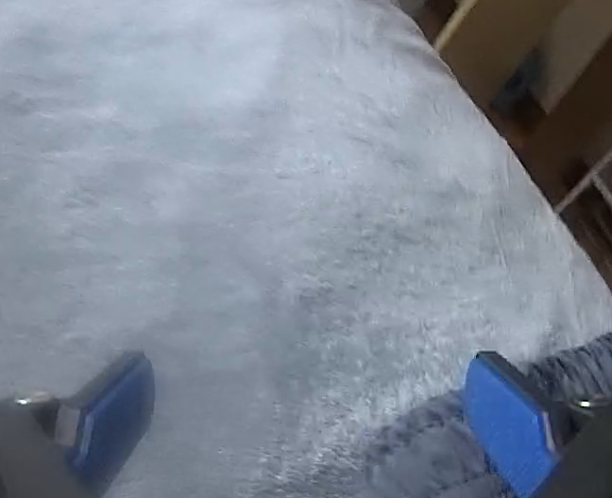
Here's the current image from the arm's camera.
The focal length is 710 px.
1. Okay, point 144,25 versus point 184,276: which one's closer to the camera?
point 184,276
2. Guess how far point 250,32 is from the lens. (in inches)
18.1 inches
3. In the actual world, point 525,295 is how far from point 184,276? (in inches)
8.8 inches
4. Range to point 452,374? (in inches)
14.1 inches
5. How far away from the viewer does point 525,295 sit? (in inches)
17.2 inches
